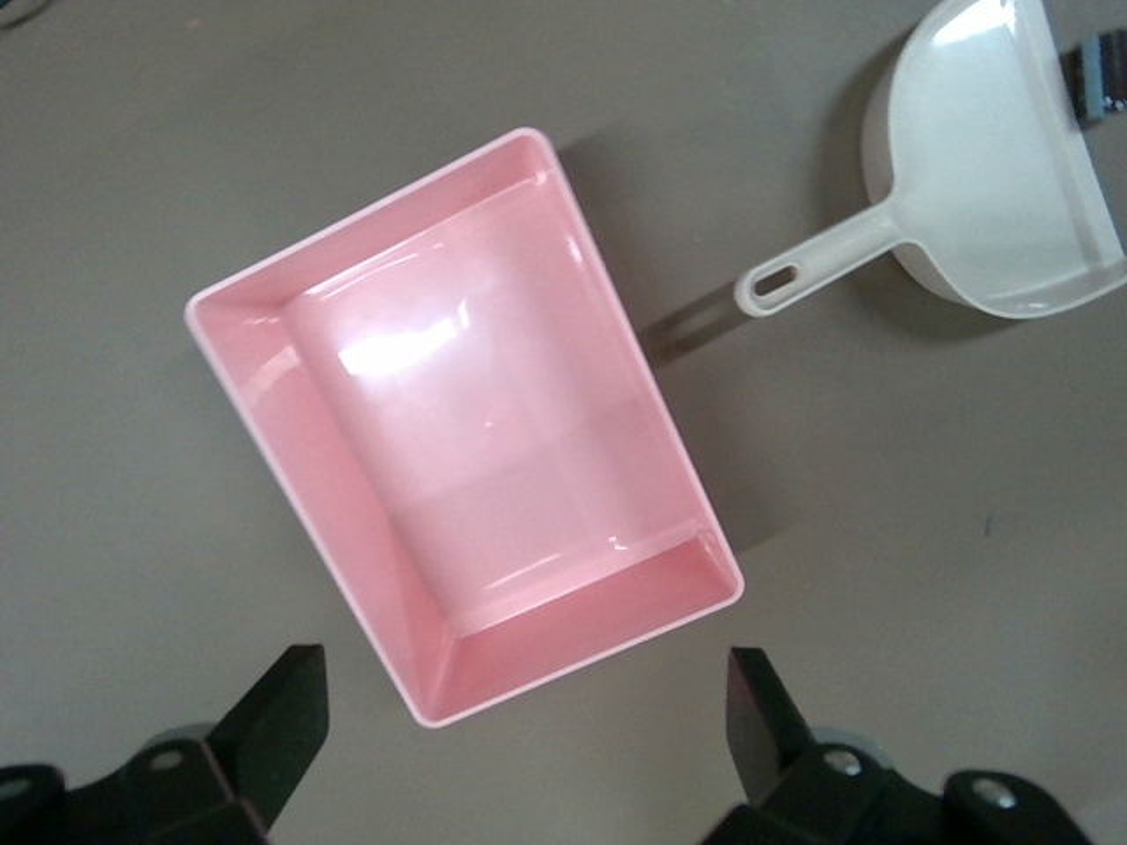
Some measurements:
Grasp planning: width of the dustpan handle at [867, 236]? Give it in m. Round it. 0.03 meters wide.
What's the depth of the dustpan handle at [867, 236] in this frame? Give it in m. Round it. Around 0.43 meters.
